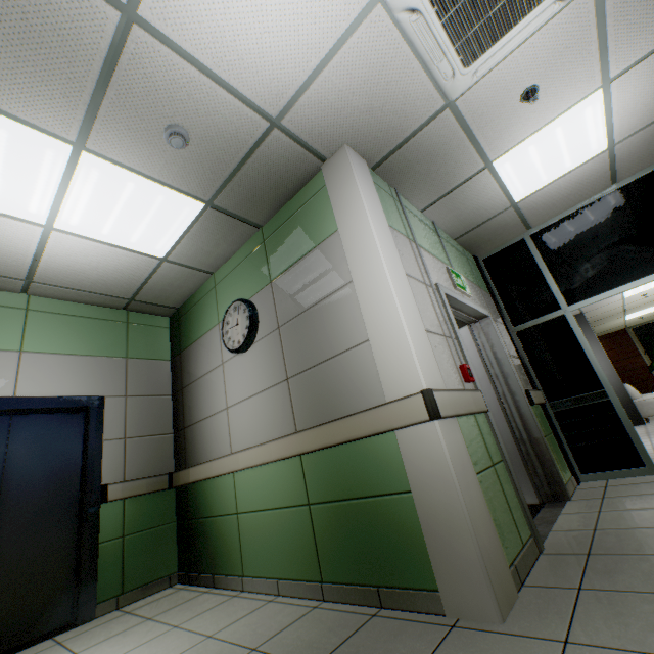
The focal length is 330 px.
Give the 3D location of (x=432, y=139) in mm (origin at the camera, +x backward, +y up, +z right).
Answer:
(-2928, 1679, 947)

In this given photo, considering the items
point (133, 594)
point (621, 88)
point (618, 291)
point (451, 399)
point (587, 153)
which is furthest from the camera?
point (618, 291)

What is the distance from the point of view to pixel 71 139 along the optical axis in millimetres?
2283

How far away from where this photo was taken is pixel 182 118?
2311 millimetres

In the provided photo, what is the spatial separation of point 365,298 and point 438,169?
1828mm

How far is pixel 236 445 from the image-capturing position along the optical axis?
326 centimetres

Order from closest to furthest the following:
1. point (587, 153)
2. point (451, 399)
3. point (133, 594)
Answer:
1. point (451, 399)
2. point (133, 594)
3. point (587, 153)

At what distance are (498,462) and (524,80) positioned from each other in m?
2.98

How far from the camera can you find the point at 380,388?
223cm

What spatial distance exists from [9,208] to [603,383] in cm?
629

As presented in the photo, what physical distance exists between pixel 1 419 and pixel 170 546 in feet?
7.16

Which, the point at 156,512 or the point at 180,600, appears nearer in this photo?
the point at 180,600

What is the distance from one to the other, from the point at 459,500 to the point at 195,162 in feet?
9.89

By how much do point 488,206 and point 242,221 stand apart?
2955 millimetres

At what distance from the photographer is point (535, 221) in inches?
179

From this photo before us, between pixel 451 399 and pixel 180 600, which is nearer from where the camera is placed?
pixel 451 399

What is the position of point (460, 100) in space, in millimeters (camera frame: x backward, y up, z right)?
(-2639, 1826, 1076)

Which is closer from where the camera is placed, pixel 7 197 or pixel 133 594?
pixel 7 197

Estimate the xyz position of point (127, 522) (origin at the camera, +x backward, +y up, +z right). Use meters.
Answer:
(-3.52, -2.11, -2.15)

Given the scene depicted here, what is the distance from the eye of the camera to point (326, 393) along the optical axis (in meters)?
2.56

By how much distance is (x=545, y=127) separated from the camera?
308 centimetres

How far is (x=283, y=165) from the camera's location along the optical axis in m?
2.84

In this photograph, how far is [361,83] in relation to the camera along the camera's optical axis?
7.72 ft
